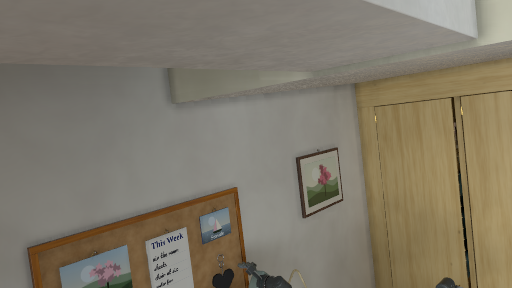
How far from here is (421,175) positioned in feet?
8.070

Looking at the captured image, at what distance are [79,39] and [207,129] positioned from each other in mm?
1190

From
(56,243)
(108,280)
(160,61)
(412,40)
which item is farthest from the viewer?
(108,280)

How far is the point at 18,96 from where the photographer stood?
1.129 meters

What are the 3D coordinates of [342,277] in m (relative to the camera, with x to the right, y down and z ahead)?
(0.509, 0.786, 2.417)

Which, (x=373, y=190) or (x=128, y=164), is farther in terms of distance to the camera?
(x=373, y=190)

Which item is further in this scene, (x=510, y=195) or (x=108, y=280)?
(x=510, y=195)

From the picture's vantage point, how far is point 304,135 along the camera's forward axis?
2.194 metres

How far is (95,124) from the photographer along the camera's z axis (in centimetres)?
129.6

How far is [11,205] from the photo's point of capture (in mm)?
1101

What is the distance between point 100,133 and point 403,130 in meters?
1.832

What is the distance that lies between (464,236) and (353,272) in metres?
0.750

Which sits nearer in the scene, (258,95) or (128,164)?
(128,164)

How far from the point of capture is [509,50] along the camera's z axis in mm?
1278

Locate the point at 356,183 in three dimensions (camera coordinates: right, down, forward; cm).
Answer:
(64.1, 25.2, 261.6)

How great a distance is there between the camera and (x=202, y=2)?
0.387 metres

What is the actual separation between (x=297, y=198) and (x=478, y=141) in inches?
41.38

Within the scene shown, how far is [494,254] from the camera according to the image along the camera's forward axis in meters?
2.256

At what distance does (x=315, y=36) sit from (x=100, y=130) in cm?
90.8

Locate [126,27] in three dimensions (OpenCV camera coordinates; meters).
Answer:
(-0.140, -0.126, 0.444)

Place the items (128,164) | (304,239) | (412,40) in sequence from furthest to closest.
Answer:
(304,239) > (128,164) > (412,40)

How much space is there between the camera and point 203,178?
162.9 centimetres

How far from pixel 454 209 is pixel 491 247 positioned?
0.268 m
